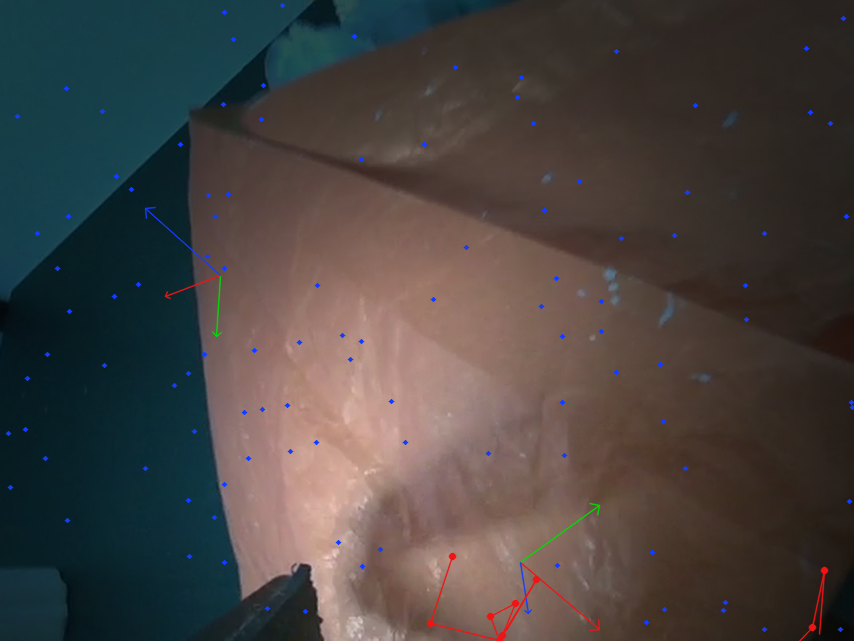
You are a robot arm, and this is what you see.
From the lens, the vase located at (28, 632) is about 39 cm away.
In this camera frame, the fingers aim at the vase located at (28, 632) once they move down.
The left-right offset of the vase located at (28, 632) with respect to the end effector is 31 cm left.
